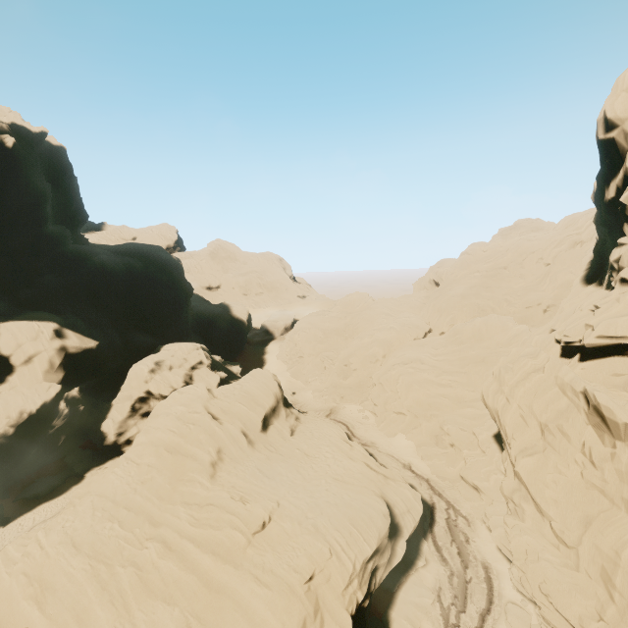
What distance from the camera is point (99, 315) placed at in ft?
160

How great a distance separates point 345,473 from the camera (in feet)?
83.8

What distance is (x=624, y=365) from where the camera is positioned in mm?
15891

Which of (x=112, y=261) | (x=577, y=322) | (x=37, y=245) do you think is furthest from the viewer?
(x=112, y=261)

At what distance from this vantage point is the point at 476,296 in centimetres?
4753

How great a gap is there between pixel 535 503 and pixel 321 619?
13356 millimetres

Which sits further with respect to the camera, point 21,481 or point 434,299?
point 434,299

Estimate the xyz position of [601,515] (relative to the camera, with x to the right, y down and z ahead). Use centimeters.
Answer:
(1345, 945, 1471)

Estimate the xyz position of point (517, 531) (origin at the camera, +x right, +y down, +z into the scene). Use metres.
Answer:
(11.56, 12.34, 17.83)

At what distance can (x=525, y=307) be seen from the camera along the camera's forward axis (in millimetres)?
44594

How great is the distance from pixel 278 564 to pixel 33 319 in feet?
134

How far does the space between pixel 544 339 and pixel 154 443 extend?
29.8 m

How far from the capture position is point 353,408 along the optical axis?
48188 millimetres

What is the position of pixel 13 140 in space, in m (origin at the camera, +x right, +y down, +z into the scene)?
(-36.07, -20.77, 37.66)

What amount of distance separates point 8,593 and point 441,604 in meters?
28.1

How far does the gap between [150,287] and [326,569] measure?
53.7 meters

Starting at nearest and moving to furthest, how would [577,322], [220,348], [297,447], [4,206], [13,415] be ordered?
[577,322] < [297,447] < [13,415] < [4,206] < [220,348]

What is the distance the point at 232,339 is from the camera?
72625mm

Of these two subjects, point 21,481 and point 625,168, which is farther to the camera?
point 21,481

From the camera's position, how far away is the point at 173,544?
18953 millimetres

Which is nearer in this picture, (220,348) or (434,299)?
(434,299)

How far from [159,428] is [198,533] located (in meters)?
10.2

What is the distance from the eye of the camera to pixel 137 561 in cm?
1833
